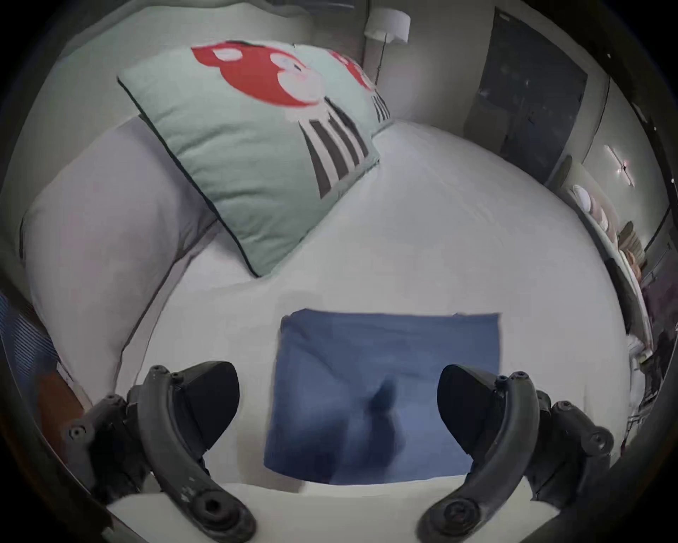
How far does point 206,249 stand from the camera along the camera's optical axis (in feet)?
0.862

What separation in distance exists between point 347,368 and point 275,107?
1.065 ft

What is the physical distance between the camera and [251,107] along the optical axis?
0.179 meters

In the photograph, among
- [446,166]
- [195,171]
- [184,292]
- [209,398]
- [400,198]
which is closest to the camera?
[209,398]

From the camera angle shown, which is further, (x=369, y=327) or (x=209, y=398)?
(x=369, y=327)

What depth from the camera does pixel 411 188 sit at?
401 millimetres

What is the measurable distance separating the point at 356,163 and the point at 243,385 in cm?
35.6

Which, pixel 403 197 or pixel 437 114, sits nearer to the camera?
pixel 403 197

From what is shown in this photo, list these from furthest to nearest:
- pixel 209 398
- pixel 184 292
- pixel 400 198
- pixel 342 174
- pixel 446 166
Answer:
pixel 446 166 > pixel 400 198 > pixel 342 174 > pixel 184 292 > pixel 209 398

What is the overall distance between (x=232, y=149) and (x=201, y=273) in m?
0.171

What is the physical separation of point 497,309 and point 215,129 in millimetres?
449

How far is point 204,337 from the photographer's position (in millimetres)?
195

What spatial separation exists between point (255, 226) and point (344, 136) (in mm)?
199

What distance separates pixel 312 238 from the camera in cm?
28.8

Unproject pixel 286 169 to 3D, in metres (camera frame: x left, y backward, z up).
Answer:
(0.067, -0.224, 0.126)

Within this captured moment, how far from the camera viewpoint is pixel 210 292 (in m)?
0.228

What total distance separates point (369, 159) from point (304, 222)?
21.8cm

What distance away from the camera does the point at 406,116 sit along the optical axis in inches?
72.84

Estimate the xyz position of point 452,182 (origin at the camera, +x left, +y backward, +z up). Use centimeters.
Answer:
(-30.4, -45.3, 24.0)

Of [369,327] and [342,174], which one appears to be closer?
[369,327]

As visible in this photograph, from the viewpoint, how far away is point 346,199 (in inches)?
13.67

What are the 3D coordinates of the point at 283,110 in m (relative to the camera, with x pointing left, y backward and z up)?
(0.075, -0.206, 0.214)

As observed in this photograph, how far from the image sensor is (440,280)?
0.266 m
